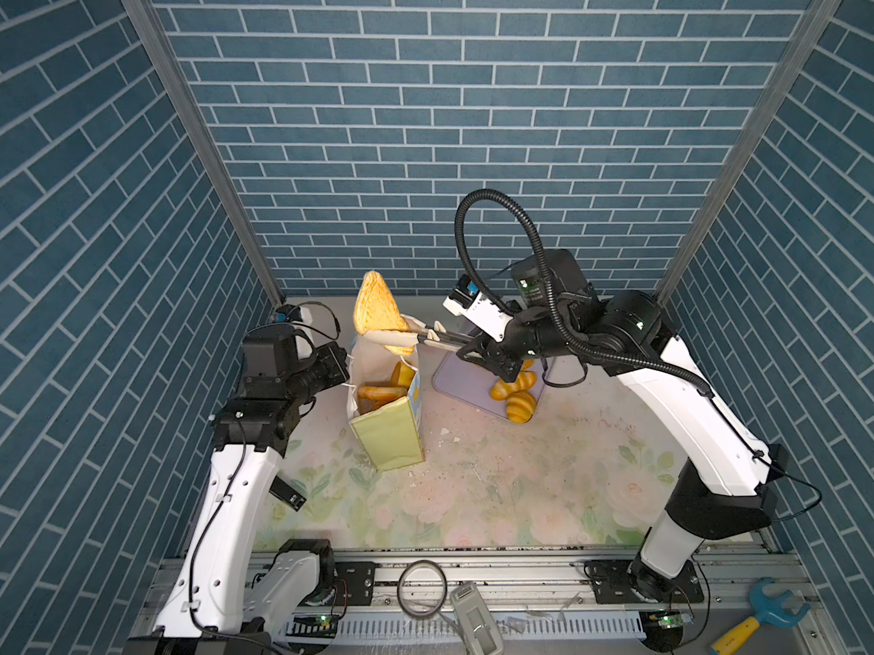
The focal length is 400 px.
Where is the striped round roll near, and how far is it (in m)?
(520, 405), 0.951 m
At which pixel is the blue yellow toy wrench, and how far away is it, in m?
(774, 609), 0.705 m
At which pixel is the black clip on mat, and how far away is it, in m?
(280, 489), 0.841 m
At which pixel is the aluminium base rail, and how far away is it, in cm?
(528, 596), 73.9 cm
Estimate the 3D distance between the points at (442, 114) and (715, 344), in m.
0.87
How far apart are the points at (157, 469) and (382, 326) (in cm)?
53.7
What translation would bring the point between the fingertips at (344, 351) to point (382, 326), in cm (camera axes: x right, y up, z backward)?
8.6, 4.4, 9.2
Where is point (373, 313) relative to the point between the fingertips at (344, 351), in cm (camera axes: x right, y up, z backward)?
7.5, 6.5, 10.3
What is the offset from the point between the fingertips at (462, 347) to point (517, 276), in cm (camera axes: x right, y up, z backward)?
5.7, 8.6, 17.1
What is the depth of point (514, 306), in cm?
56.3
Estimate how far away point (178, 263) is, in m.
0.84
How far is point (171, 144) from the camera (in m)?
0.83
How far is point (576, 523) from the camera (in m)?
0.83
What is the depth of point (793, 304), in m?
0.79
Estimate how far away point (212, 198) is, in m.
0.96
